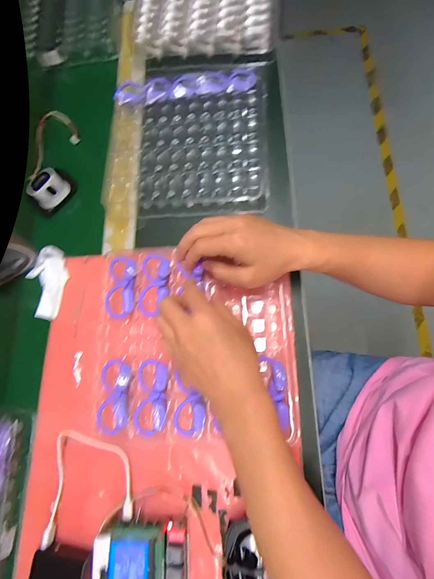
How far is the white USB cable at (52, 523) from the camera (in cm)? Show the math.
Edge pixels: (119, 446), (41, 550)
Real span ≈ 15.7 cm
Apparent span = √((119 − 41)² + (550 − 446)²) = 130 px
Focal length ≈ 290 px
Distance from the camera = focal length × real span / apparent span = 290 × 15.7 / 130 = 35.0 cm
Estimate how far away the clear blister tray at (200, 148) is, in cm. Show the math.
Edge pixels: (190, 66), (190, 216)
Real span ≈ 24.5 cm
Apparent span = 216 − 66 = 150 px
Distance from the camera = focal length × real span / apparent span = 290 × 24.5 / 150 = 47.4 cm
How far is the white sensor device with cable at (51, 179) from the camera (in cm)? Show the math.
Edge pixels: (63, 113), (45, 212)
Real span ≈ 16.8 cm
Apparent span = √((63 − 45)² + (212 − 113)²) = 101 px
Distance from the camera = focal length × real span / apparent span = 290 × 16.8 / 101 = 48.2 cm
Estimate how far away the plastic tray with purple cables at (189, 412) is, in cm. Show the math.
Edge pixels: (101, 371), (297, 372)
Real span ≈ 25.4 cm
Apparent span = √((297 − 101)² + (372 − 371)²) = 196 px
Distance from the camera = focal length × real span / apparent span = 290 × 25.4 / 196 = 37.6 cm
